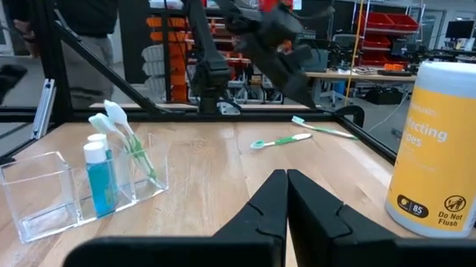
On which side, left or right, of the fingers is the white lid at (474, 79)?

Right

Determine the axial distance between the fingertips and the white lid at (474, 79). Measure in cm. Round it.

18cm

